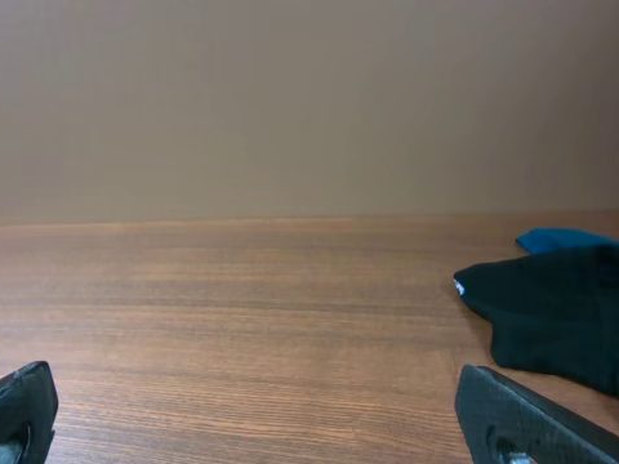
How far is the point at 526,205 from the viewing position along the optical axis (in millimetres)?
609

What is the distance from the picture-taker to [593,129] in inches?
21.79

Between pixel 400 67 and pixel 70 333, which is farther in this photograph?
pixel 400 67

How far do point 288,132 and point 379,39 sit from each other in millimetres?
163

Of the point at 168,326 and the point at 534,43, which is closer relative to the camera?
the point at 168,326

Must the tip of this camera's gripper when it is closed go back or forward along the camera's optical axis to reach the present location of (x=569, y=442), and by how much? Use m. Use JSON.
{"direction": "back", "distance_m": 0.027}

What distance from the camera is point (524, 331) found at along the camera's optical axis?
0.378 meters

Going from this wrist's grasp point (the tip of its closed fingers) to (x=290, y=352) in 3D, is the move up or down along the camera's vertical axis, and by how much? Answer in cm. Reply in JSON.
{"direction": "down", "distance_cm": 7.3}

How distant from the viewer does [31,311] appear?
44.9 centimetres

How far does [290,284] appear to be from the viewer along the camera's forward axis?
0.475 metres

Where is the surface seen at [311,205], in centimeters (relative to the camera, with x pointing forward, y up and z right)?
(63.4, 4.0, 0.1)

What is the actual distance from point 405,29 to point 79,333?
504mm

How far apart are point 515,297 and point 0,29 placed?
0.720m

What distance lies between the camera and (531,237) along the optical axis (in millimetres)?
516

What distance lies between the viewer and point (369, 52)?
1.722 feet

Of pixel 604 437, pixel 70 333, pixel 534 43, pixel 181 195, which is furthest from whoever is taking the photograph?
pixel 181 195

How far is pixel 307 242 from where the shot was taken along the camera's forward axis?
22.04 inches

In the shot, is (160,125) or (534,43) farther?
(160,125)

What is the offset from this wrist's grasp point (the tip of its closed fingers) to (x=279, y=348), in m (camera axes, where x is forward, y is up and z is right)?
(0.286, -0.071, -0.018)

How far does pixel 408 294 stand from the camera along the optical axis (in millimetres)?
446

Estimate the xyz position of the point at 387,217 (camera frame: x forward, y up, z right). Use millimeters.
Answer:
(619, 22, 110)

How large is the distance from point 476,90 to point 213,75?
0.336 meters

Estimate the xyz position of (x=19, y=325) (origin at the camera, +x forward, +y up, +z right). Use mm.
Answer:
(427, -103, -318)

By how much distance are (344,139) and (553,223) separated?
0.289 m

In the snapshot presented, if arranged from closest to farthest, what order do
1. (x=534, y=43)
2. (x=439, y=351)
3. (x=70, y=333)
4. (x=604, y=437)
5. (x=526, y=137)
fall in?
(x=604, y=437) → (x=439, y=351) → (x=70, y=333) → (x=534, y=43) → (x=526, y=137)

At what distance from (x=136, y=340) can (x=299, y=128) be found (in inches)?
13.65

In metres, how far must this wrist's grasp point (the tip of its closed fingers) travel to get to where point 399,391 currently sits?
0.265
